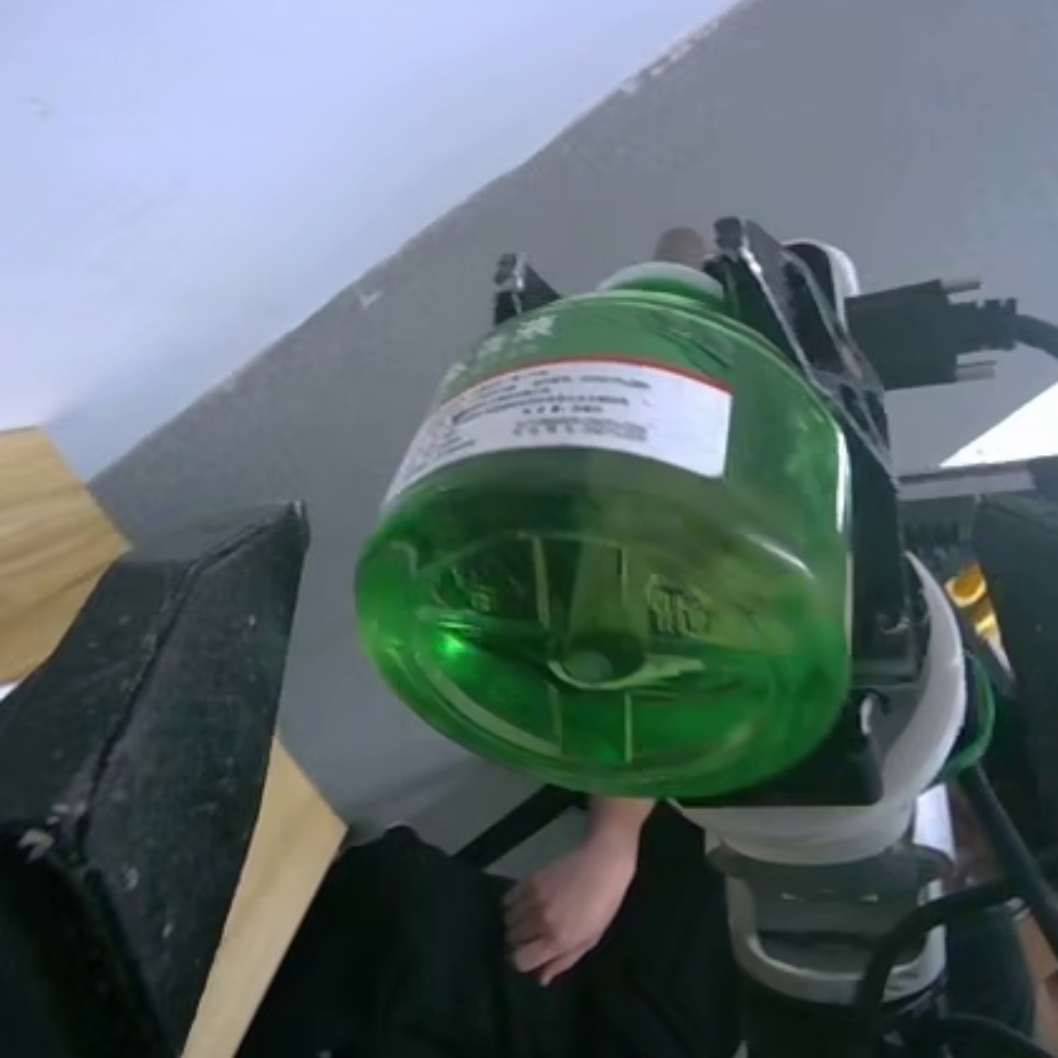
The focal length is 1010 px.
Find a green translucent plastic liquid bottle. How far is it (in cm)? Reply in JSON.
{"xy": [565, 497], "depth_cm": 8.8}
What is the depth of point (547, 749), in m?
0.105
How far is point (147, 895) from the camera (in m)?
0.065
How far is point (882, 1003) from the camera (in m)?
0.251
